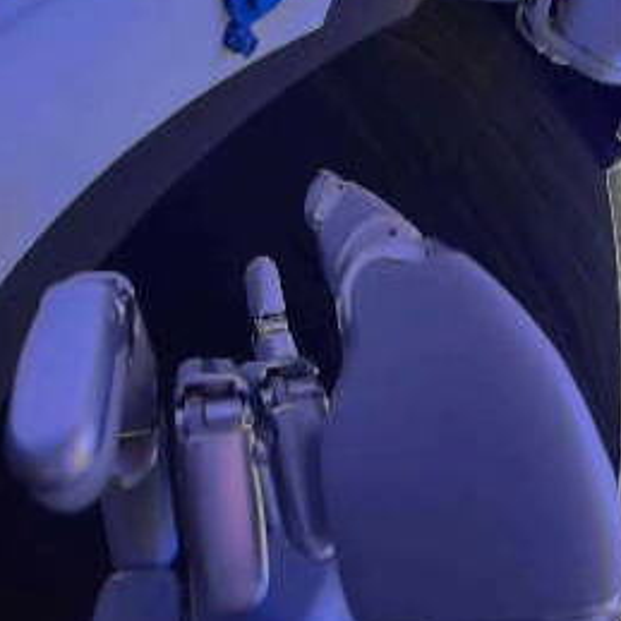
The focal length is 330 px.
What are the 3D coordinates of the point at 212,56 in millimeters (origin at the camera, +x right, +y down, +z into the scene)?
(-78, -153, 213)

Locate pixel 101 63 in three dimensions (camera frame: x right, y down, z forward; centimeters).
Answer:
(-11.3, -10.4, 13.5)

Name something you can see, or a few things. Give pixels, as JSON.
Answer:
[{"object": "worktop", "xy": [437, 113]}]

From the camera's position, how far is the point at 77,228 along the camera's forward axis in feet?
0.68

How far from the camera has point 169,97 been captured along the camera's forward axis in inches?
8.00

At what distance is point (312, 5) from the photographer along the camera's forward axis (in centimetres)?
27.7

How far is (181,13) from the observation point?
0.520 feet

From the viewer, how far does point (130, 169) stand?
0.748 ft

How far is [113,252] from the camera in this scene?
266 millimetres

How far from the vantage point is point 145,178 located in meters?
0.25

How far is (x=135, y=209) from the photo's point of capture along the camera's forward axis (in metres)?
0.26
